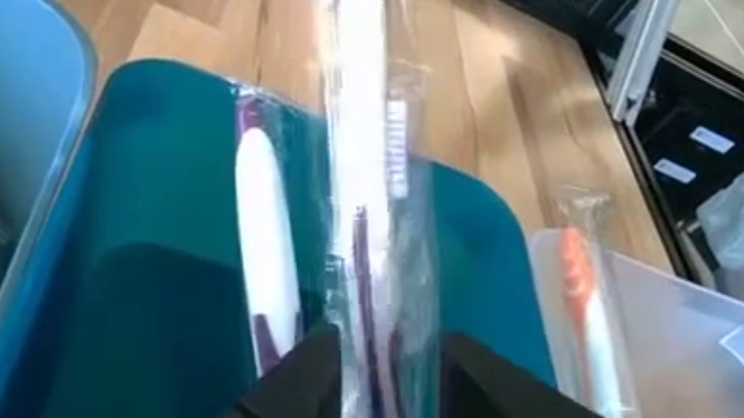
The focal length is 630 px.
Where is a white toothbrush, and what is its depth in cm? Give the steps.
Location: (263, 232)
Edge pixels: (242, 252), (292, 246)
Span in pixels = sqrt((292 - 242)**2 + (252 - 246)**2) = 50 px
Real span ~ 1.3 cm
Distance from the camera = focal length * real span / span in pixels = 630 * 1.3 / 50 = 16.4 cm
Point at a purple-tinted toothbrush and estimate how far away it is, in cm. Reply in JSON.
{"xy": [374, 155], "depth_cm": 10.0}
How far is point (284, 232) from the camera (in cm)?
16.3
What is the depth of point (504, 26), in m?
0.47
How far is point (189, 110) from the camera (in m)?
0.18
